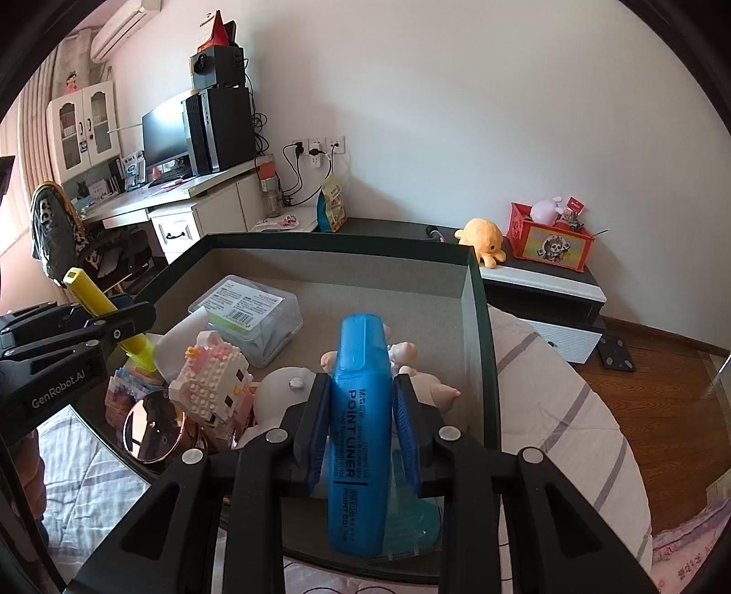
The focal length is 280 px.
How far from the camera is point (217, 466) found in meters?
0.065

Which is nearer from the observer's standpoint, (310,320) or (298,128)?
(310,320)

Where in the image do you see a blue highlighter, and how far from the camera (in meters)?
[361,430], 0.096 meters

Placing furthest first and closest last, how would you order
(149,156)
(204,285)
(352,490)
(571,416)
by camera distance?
1. (149,156)
2. (204,285)
3. (571,416)
4. (352,490)

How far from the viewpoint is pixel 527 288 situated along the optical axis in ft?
2.683

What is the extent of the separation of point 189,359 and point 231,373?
0.073ft

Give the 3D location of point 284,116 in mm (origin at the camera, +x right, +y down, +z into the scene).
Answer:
(-339, -886, 1014)

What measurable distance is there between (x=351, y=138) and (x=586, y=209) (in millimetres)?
1085

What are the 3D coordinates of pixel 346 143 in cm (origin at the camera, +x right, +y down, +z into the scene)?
(-5.6, -72.1, 104.5)

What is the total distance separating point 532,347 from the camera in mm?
202

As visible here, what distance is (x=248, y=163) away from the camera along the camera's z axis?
3.355 ft

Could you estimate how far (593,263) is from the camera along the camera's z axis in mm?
1007

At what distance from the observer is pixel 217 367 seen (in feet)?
0.384

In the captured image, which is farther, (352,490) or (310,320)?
(310,320)

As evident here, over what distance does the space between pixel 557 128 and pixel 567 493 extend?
50.31 inches

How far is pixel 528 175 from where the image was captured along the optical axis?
2.967 feet

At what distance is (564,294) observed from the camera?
0.779 m

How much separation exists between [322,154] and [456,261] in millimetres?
1100
